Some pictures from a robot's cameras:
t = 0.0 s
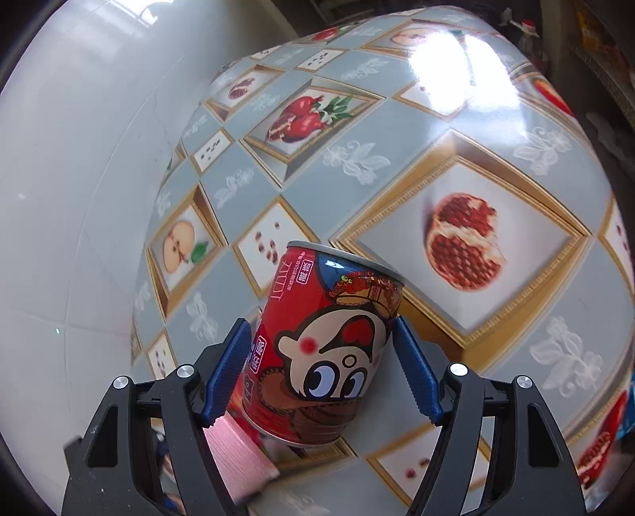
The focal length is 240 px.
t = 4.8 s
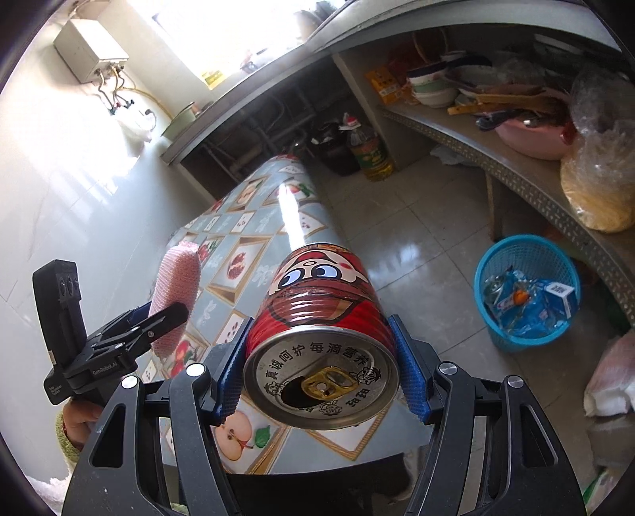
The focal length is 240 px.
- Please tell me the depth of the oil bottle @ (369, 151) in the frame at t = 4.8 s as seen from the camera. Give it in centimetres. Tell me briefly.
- About 103.5 centimeters from the camera.
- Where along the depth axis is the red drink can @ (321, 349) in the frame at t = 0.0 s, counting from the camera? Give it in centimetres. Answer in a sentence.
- I'd say 8.8 centimeters.
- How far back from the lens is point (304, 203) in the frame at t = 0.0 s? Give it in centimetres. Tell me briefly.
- About 19.1 centimeters from the camera.
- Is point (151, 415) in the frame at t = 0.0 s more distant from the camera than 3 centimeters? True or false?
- True
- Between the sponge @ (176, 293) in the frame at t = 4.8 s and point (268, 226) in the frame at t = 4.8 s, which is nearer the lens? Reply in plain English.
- The sponge @ (176, 293) in the frame at t = 4.8 s, it seems.
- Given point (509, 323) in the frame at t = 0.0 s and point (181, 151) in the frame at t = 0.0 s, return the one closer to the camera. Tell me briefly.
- Should be point (509, 323) in the frame at t = 0.0 s.
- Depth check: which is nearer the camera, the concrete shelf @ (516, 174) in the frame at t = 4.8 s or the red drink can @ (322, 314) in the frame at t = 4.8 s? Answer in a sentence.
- It looks like the red drink can is nearer.
